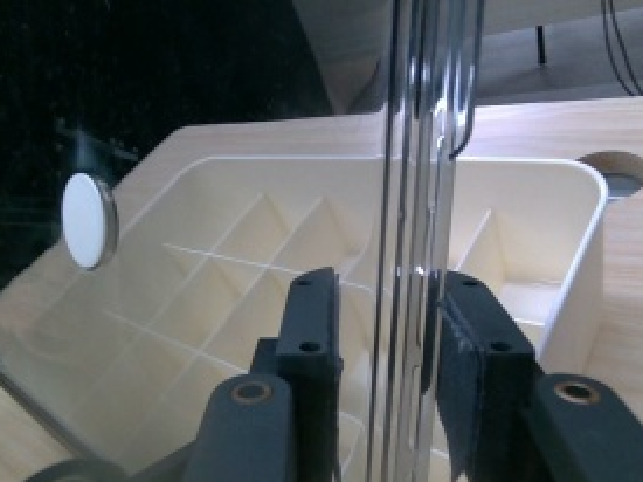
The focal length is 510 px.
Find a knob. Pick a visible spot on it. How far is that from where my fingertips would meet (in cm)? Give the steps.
Where the fingertips would meet: pixel (378, 319), depth ≈ 11.2 cm
Knob: pixel (87, 218), depth ≈ 22.5 cm
Ahead = object depth - fingertip depth = 22.5 - 11.2 = 11.3 cm
Right of the fingertips ≈ -12.0 cm
Down from the fingertips ≈ -3.6 cm
Straight-line distance = √(ahead² + right² + down²) = √(11.3² + (-12.0)² + (-3.6)²) = 16.9 cm
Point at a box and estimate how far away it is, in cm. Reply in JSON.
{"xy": [567, 291], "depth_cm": 17.6}
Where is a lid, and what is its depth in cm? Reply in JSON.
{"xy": [195, 106], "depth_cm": 17.4}
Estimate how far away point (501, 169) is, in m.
0.237
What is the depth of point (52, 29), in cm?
21.6
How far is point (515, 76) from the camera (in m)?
1.669
